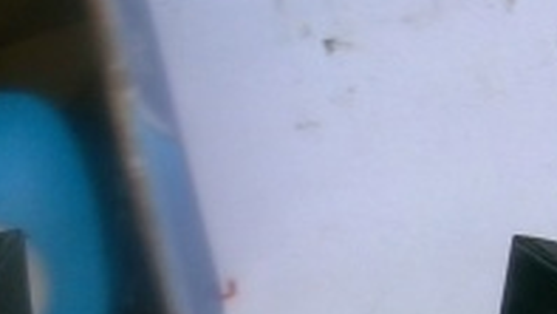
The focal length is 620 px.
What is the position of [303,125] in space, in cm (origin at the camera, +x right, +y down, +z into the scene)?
(1.2, -1.5, 32.1)

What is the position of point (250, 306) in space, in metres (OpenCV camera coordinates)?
(-0.016, 0.080, 0.324)

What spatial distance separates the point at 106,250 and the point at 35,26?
150 millimetres

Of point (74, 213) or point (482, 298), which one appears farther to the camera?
point (482, 298)

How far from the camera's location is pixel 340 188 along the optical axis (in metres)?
0.33

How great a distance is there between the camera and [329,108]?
1.055ft

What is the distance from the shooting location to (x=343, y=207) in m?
0.33

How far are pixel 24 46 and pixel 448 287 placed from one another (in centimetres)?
25.2

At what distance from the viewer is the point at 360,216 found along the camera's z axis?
0.33 metres

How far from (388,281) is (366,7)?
14.1 centimetres

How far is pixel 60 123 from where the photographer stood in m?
0.17

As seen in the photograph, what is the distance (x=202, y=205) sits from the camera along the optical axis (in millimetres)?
318

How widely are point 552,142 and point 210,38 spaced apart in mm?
182

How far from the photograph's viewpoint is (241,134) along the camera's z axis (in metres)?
0.32

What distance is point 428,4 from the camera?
0.32 meters

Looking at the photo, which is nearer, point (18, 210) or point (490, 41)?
point (18, 210)

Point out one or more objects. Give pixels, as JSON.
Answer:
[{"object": "bottle", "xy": [12, 224]}, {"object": "box", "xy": [168, 182]}]
